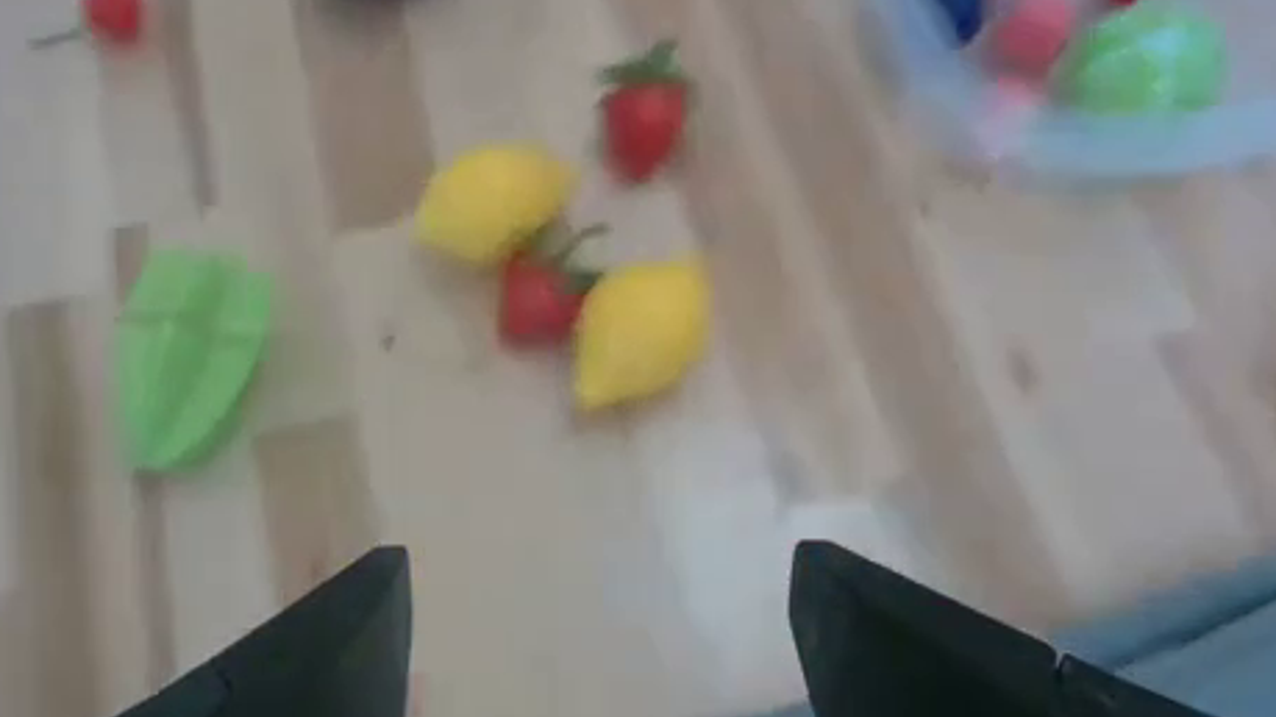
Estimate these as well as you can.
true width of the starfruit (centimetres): 5
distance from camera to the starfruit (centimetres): 30
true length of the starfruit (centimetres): 7
